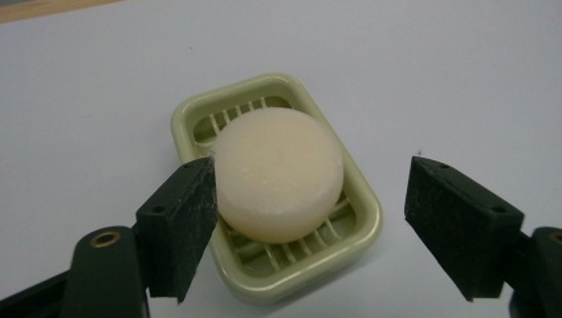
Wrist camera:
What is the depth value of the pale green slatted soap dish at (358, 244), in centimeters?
13.4 centimeters

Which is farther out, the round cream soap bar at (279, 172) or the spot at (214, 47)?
the spot at (214, 47)

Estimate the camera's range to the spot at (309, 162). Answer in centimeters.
13.6 centimeters

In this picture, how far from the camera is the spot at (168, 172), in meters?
0.185 meters

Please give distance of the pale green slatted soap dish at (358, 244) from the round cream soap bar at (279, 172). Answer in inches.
2.0 inches

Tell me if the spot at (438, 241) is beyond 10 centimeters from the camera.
no

